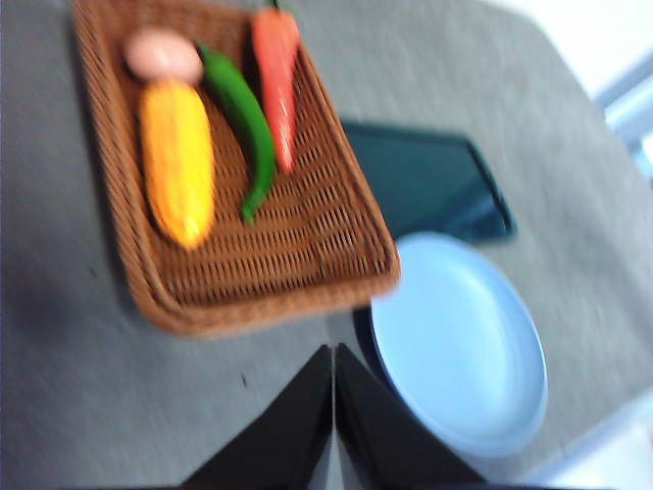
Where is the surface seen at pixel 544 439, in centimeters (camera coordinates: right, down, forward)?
(19.8, 18.3, 44.0)

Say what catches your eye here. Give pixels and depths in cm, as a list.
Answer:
- desk [61,358]: 27.4 cm
- basket [306,246]: 39.3 cm
- carrot [277,72]: 40.7 cm
- egg [161,53]: 36.7 cm
- green pepper [244,117]: 39.3 cm

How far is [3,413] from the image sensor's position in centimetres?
24.8

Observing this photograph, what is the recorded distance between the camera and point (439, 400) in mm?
396

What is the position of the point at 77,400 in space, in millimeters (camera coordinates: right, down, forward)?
(-148, 89, 268)

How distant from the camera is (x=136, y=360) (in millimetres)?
294

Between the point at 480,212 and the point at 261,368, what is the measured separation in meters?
0.35

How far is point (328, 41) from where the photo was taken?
1.903 feet

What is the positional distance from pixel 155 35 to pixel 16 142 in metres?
0.13

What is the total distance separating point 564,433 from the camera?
18.02 inches

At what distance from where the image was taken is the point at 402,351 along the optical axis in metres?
0.40

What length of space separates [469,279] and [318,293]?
0.23m

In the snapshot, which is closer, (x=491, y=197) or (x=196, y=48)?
(x=196, y=48)

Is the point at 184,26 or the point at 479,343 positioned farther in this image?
the point at 479,343

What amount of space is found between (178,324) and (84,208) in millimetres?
133

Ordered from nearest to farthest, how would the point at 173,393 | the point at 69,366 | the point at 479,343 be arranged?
the point at 69,366 < the point at 173,393 < the point at 479,343

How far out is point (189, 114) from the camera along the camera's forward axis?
334 mm

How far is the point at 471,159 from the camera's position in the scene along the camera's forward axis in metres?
0.61
